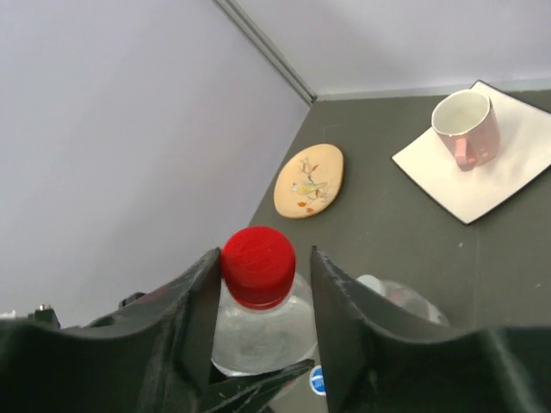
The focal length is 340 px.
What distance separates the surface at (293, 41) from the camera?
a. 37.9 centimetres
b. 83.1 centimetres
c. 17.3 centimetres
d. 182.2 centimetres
b. 83.1 centimetres
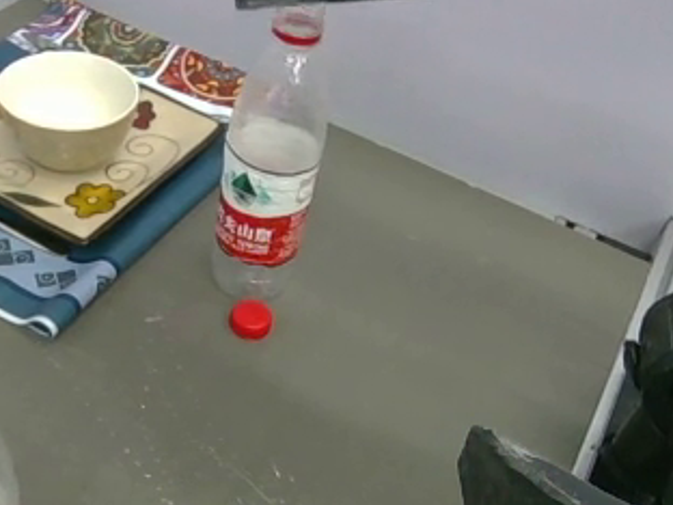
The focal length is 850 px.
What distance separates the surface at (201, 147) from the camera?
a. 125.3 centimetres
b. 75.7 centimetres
b. 75.7 centimetres
